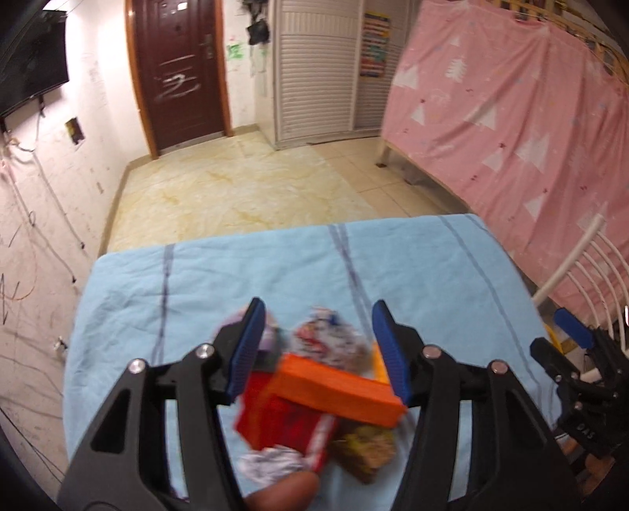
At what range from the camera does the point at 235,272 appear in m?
0.243

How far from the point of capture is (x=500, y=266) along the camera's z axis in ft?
0.872

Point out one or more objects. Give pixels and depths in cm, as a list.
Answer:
- orange block [338, 387]: 13.6 cm
- red wrapper [275, 427]: 13.5 cm
- blue cloth [433, 283]: 24.7 cm
- brownish packet [366, 452]: 12.0 cm

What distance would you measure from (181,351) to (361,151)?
2.160 metres

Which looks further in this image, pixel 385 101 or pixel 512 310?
pixel 385 101

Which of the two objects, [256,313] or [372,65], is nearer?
[256,313]

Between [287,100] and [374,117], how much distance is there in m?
0.994

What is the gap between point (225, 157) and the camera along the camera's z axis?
191.8 cm

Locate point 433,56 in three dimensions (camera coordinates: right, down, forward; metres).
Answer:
(0.735, -1.230, 1.046)

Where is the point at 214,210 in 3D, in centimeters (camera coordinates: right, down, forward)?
(-66.2, -24.3, 144.5)

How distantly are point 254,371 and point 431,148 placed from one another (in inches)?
62.74

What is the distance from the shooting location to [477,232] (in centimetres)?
30.6

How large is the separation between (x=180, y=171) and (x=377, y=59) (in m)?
2.054

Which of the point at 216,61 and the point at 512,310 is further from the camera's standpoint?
the point at 216,61

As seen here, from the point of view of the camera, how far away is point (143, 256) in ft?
0.811

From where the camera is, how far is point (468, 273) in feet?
0.842

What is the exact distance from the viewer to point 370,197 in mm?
1599

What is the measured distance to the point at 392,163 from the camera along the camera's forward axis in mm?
1879
